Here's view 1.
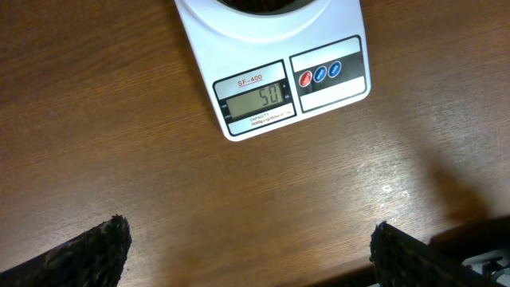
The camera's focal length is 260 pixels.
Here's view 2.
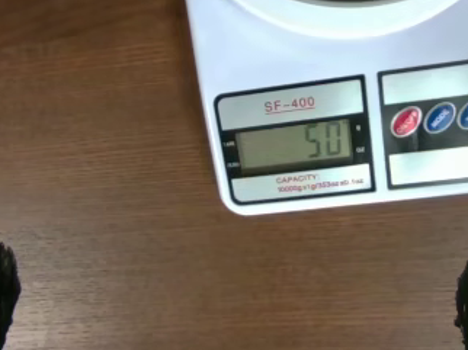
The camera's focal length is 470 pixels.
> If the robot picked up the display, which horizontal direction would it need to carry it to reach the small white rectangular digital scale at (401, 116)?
right
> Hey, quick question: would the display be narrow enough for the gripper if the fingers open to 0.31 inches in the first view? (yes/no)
no
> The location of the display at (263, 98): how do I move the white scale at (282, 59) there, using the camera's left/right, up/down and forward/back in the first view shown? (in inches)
0.7 left, then 1.3 down, then 0.4 forward
